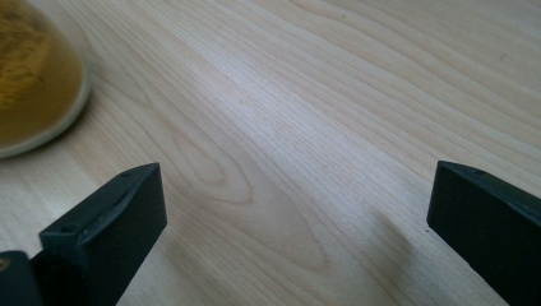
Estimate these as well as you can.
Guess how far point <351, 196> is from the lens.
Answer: roughly 0.138 m
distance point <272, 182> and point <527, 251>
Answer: roughly 0.098 m
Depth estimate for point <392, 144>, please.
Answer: roughly 0.152 m
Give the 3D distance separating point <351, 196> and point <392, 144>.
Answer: roughly 0.040 m
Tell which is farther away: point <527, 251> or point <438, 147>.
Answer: point <438, 147>
